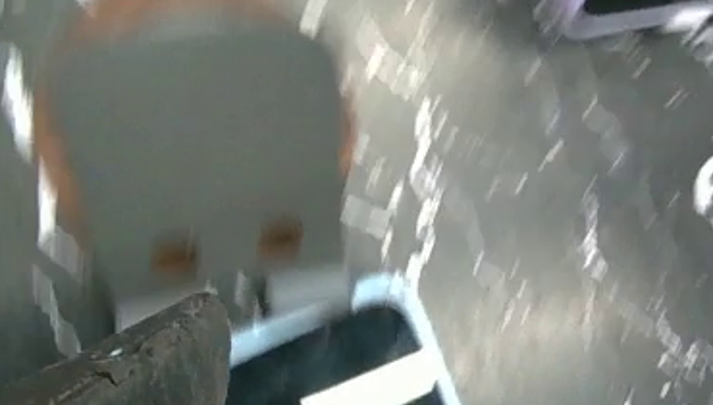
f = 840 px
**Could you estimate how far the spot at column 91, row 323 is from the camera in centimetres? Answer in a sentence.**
Seen from the camera, the spot at column 91, row 323 lies at a depth of 26.7 centimetres.

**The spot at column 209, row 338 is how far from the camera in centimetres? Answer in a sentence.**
The distance from the camera to the spot at column 209, row 338 is 14.4 centimetres.

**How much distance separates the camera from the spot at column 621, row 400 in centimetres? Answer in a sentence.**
From the lens, the spot at column 621, row 400 is about 30.1 centimetres away.

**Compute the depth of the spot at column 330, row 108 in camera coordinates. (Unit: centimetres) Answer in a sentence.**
From where the picture was taken, the spot at column 330, row 108 is about 21.9 centimetres away.

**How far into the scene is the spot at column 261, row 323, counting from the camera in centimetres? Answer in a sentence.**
The spot at column 261, row 323 sits 26.5 centimetres from the camera.

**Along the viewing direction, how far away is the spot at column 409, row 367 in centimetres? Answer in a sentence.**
The spot at column 409, row 367 lies at roughly 27.4 centimetres from the camera.

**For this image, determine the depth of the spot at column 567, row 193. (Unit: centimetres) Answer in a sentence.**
In this image, the depth of the spot at column 567, row 193 is roughly 29.8 centimetres.

